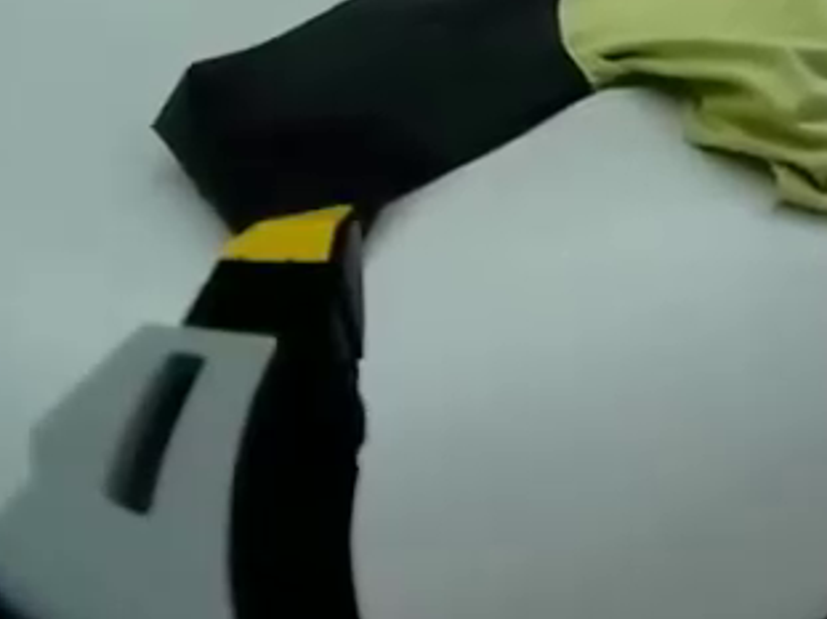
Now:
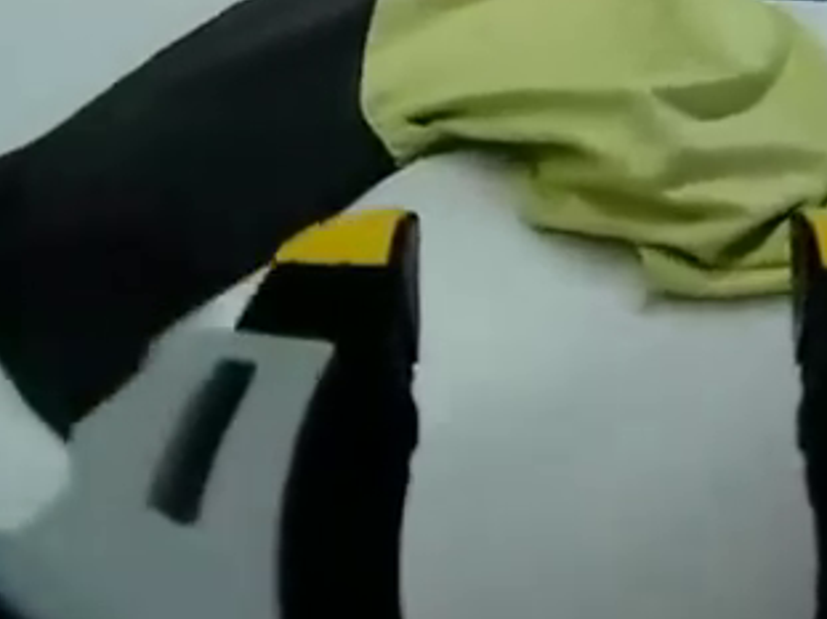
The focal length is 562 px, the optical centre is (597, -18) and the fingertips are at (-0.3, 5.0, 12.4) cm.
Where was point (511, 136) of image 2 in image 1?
[688, 74]
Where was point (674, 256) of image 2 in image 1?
[799, 175]
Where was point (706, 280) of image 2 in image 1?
[820, 196]
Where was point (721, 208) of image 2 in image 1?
out of view
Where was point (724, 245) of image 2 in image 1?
out of view
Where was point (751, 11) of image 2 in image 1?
out of view
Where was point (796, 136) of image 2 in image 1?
out of view
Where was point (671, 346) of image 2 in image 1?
[790, 242]
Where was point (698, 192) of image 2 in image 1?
[821, 128]
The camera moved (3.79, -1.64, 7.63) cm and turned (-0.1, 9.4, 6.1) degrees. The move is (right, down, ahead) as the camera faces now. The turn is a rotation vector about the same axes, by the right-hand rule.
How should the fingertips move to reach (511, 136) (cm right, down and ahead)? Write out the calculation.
In image 1: (688, 74)
Lens distortion: small
With the camera's turn undone = (688, 74) rotated by (0.1, -9.4, -6.1) degrees = (604, 67)
Shift in x = 604 − 511 = 93 px
Pixels from centre = 604 − 597 = 7 px
Depth = (focal length × move right − pixels from centre × move ahead) ÷ shift = (562 × 3.79 − 7 × 7.63) ÷ 93 = (2129.98 − 53.41) ÷ 93 = 2076.57 ÷ 93 = 22.3 cm
Right of the camera ≈ -3.6 cm
Down from the camera ≈ 6.4 cm
Offset = (right, down, depth) − fingertips = (-3.6, 6.4, 22.3) − (-0.3, 5.0, 12.4) = (-3.3, 1.4, 9.9) cm
Is that point where the fingertips would close? no
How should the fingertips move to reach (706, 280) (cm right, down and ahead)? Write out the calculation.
In image 1: (820, 196)
Lens distortion: too large to triangulate
Depth ≈ 18.9 cm
Right of the camera ≈ 4.1 cm
Down from the camera ≈ 11.3 cm
Offset = (right, down, depth) − fingertips = (4.1, 11.3, 18.9) − (-0.3, 5.0, 12.4) = (4.4, 6.3, 6.5) cm
Is that point where the fingertips would close? no
